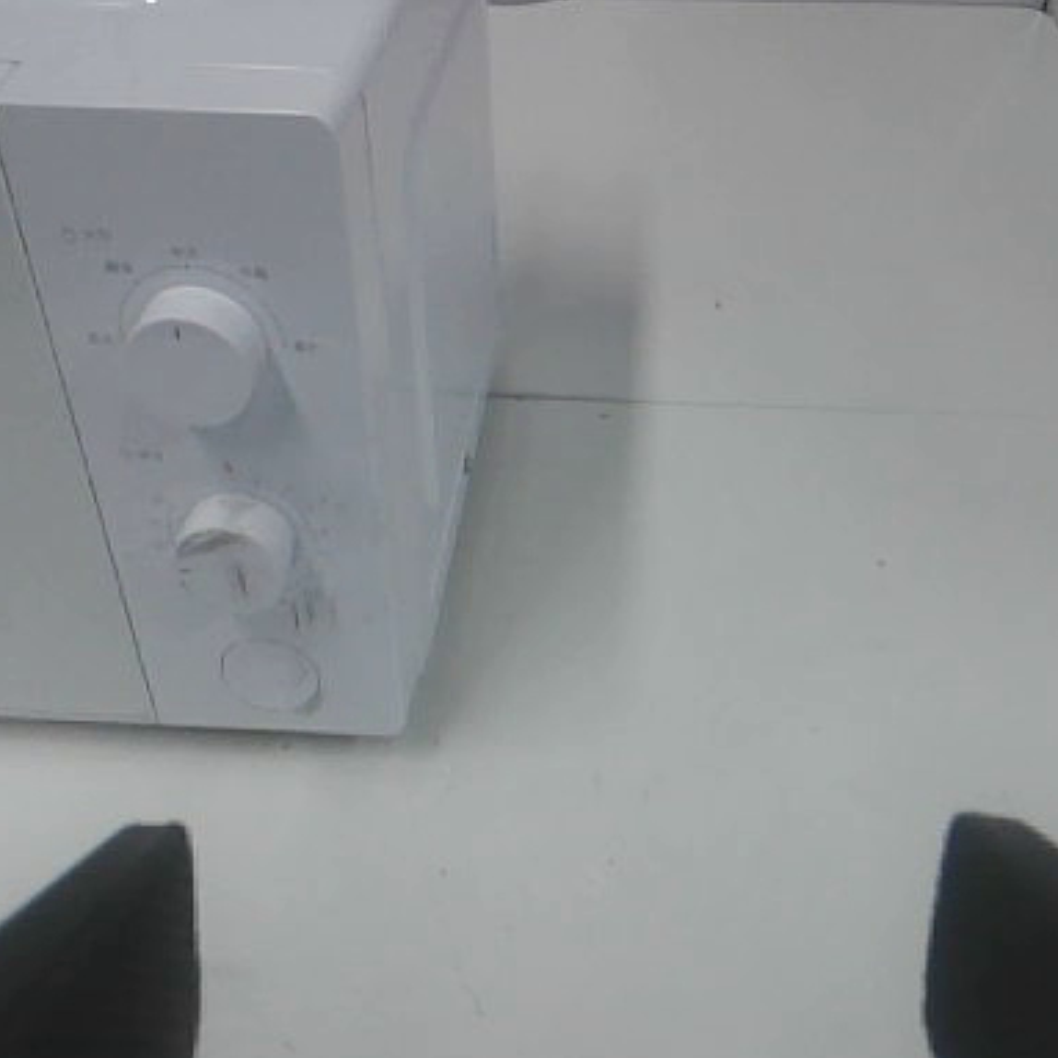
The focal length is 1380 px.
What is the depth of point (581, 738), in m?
0.53
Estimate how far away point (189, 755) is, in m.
0.52
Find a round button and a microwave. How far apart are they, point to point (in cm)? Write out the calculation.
Round button: pixel (238, 542), depth ~ 42.9 cm
Microwave: pixel (84, 255), depth ~ 38.6 cm
Gap in the image plane ~ 8.6 cm
Depth gap = 42.9 - 38.6 = 4.3 cm
Distance = sqrt(gap in the image plane**2 + depth gap**2) = sqrt(8.6**2 + 4.3**2) = 9.6 cm
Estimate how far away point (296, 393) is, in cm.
41.0
